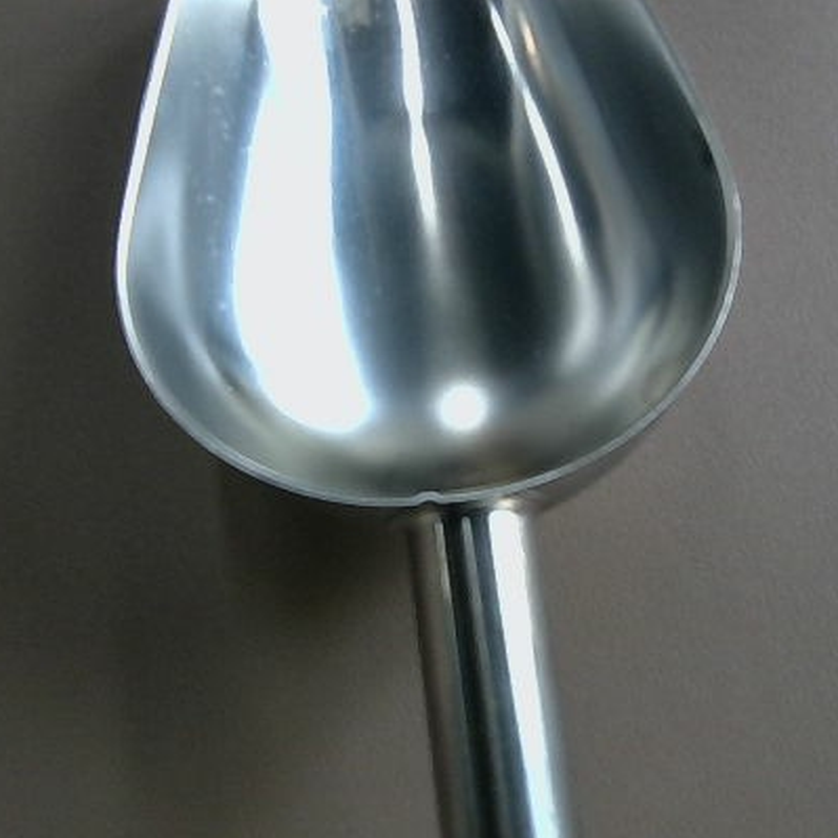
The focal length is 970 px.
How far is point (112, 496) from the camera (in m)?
0.18
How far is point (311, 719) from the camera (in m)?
0.17
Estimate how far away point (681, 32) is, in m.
0.20
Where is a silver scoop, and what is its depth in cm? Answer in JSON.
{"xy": [427, 253], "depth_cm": 16.9}
